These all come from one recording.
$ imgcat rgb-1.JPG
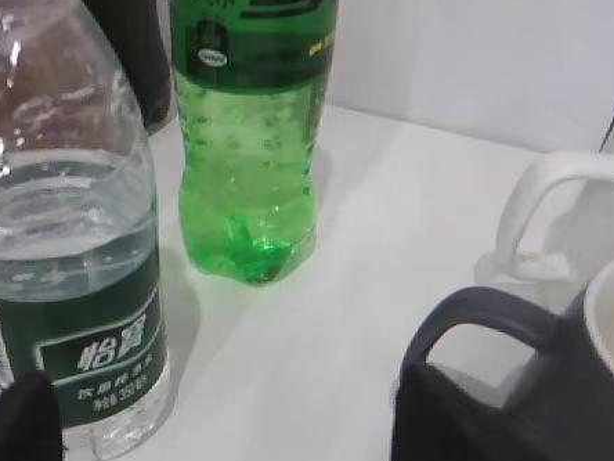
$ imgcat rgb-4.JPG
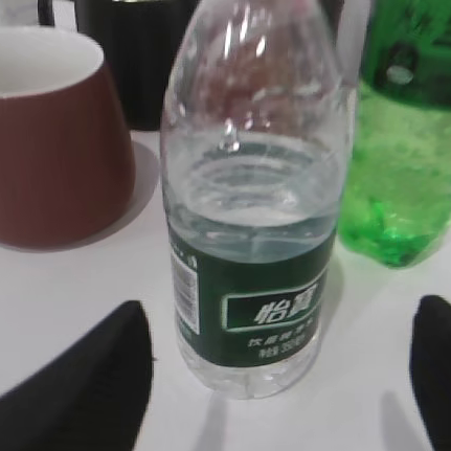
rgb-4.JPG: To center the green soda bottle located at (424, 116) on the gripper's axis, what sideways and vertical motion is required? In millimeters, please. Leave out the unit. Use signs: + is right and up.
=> [+59, +29]
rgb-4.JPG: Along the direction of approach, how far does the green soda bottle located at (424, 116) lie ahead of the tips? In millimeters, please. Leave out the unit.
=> 108
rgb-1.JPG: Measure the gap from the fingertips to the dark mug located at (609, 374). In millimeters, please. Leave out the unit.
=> 86
